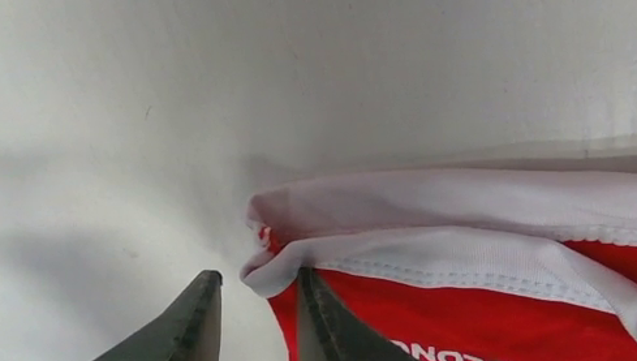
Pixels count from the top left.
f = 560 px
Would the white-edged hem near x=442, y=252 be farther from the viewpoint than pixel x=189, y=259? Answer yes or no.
no
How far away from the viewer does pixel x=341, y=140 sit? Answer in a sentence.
The camera is 12 centimetres from pixel x=341, y=140.
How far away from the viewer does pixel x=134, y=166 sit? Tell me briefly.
Roughly 14 centimetres from the viewpoint.
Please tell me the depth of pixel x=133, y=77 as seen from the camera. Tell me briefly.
Maybe 12 centimetres.
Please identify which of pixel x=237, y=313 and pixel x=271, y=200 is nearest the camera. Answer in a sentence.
It's pixel x=271, y=200.
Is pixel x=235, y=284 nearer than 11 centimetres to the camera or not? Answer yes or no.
no
